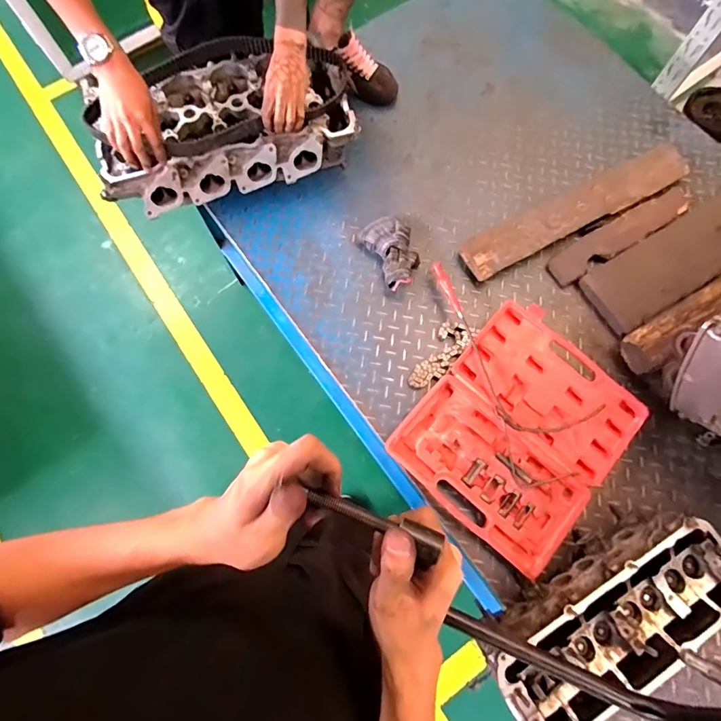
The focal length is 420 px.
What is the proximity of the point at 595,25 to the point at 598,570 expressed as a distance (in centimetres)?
252.2

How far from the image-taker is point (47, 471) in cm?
151.7

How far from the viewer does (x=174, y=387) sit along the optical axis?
1552mm

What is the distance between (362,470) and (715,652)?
98.6 cm

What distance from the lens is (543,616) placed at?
2.064ft

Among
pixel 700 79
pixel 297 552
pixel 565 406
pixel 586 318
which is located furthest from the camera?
pixel 700 79

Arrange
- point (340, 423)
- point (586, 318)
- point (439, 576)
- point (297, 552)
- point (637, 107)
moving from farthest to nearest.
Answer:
point (340, 423)
point (637, 107)
point (586, 318)
point (297, 552)
point (439, 576)

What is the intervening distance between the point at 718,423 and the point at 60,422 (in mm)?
1966

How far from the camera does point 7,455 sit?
5.092 ft

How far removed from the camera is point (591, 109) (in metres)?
1.036

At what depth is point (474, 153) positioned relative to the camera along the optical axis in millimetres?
989

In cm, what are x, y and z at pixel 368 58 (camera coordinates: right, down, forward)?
(1.9, -71.9, 99.0)

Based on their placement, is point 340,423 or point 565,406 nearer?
point 565,406

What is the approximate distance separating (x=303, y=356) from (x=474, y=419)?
0.738 m

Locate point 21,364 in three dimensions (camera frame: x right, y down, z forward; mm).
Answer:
(-1371, 18, 1683)

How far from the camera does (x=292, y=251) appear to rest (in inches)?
36.37

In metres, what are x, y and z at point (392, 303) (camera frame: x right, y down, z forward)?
(0.068, -0.121, 0.892)

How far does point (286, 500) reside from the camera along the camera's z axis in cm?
24.8

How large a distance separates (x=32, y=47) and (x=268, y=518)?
8.393ft

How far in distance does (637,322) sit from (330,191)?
72.0 centimetres

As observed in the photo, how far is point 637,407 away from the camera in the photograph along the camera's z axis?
31.12 inches
